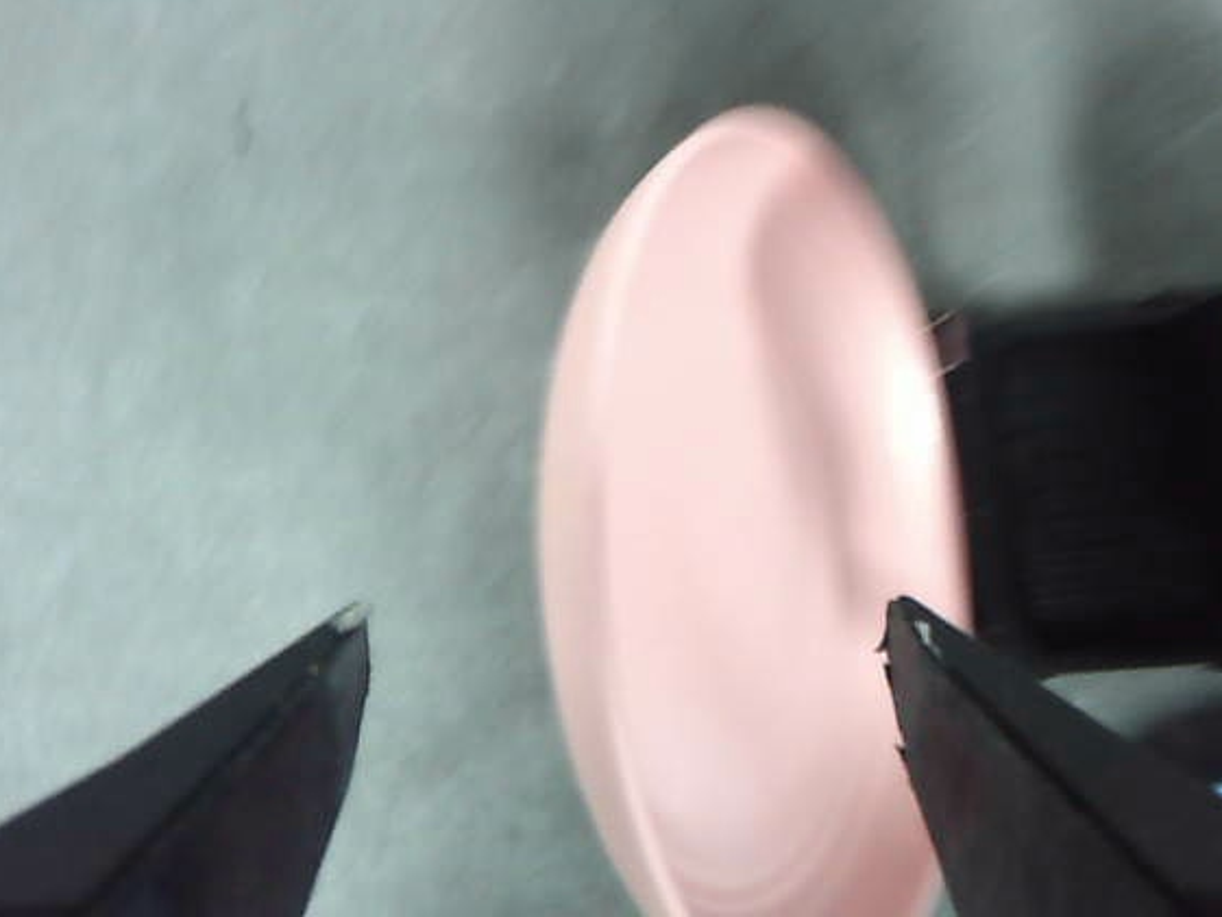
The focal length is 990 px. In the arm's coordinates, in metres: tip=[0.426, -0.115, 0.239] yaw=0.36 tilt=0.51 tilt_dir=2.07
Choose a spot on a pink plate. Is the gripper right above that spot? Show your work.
Pink plate: pixel (759, 528)
Where the gripper would land: (673, 593)
Gap right in the image ≈ 0.021 m
Gap up in the image ≈ 0.016 m
Image right, in the arm's axes = (cos(yaw), sin(yaw)) = (cos(0.36), sin(0.36)) = (0.936, 0.352)
Image up, in the arm's axes = (-sin(yaw), cos(yaw)) = (-0.352, 0.936)
Move = gap right × image right + gap up × image up = 0.021 × (0.936, 0.352) + 0.016 × (-0.352, 0.936) = (0.014, 0.022) m
Goal = tip + move = (0.426, -0.115) + (0.014, 0.022) = (0.440, -0.093) m
Distance to move = √(0.014² + 0.022²) = 0.026 m
Lined up (within 0.02 m)? 0.026 ≥ 0.02, so no
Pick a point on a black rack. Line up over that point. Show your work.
Black rack: pixel (1096, 469)
Where the gripper would land: (673, 593)
Gap right in the image ≈ 0.131 m
Gap up in the image ≈ 0.034 m
Image right, in the arm's axes = (cos(yaw), sin(yaw)) = (cos(0.36), sin(0.36)) = (0.936, 0.352)
Image up, in the arm's axes = (-sin(yaw), cos(yaw)) = (-0.352, 0.936)
Move = gap right × image right + gap up × image up = 0.131 × (0.936, 0.352) + 0.034 × (-0.352, 0.936) = (0.111, 0.078) m
Goal = tip + move = (0.426, -0.115) + (0.111, 0.078) = (0.537, -0.037) m
Distance to move = √(0.111² + 0.078²) = 0.136 m
Lined up already (within 0.02 m)? 0.136 ≥ 0.02, so no
